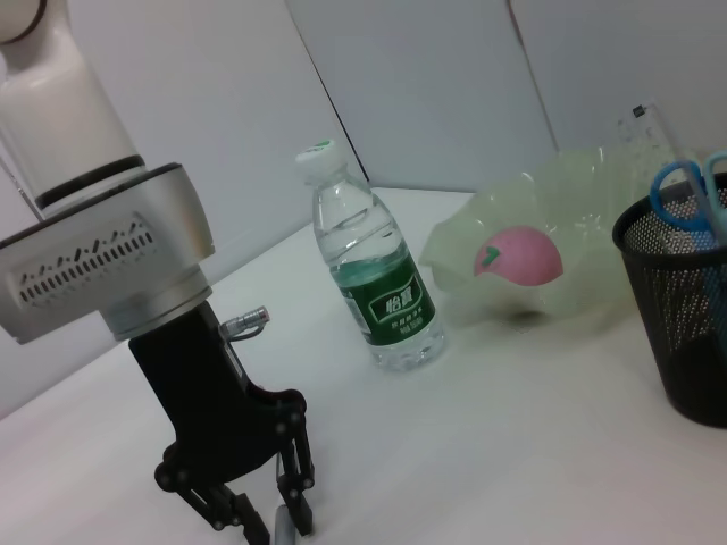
Looking through the camera, pixel (433, 316) is about 52.2 centimetres away.
Of pixel (58, 363) and pixel (569, 413), the camera is farther from pixel (58, 363).
Pixel (77, 390) sits 78.6 centimetres from the camera.
